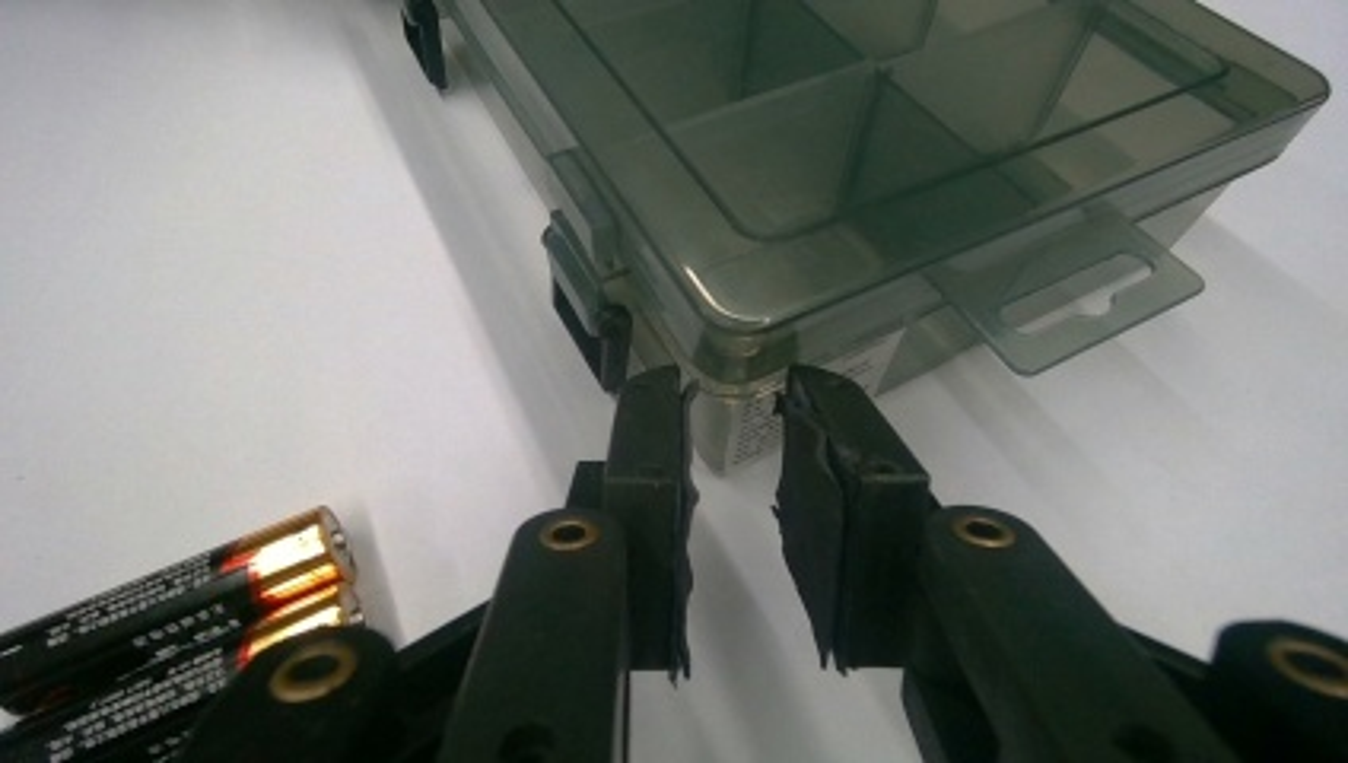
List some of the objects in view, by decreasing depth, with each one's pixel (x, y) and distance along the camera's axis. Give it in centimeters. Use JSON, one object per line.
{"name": "clear plastic organizer box", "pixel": [879, 192], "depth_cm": 11.4}
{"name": "black battery", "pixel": [52, 662], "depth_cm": 10.2}
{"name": "black battery", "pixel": [151, 710], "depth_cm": 9.8}

